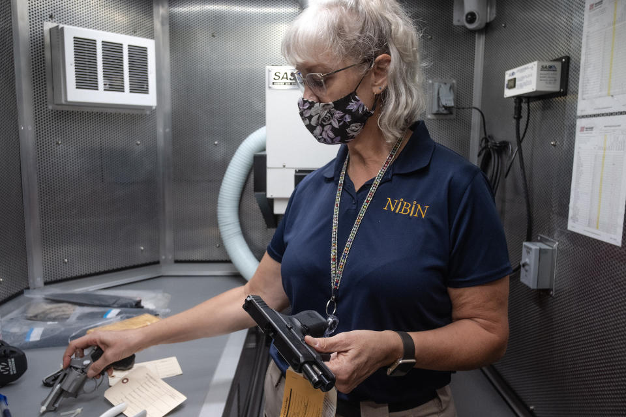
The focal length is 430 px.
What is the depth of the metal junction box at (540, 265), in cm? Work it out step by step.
Edge pixels: (538, 241), (538, 289)
Actual size ≈ 15.6 cm
Size in pixels = 289 - 241 = 48 px
Depth = focal length · actual size / size in pixels = 430 · 15.6 / 48 = 139.8 cm
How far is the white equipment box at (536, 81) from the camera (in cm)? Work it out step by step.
Edge pixels: (504, 81), (560, 77)
Actual size ≈ 17.4 cm
Size in pixels = √((560 - 504)² + (81 - 77)²) = 56 px
Depth = focal length · actual size / size in pixels = 430 · 17.4 / 56 = 133.6 cm
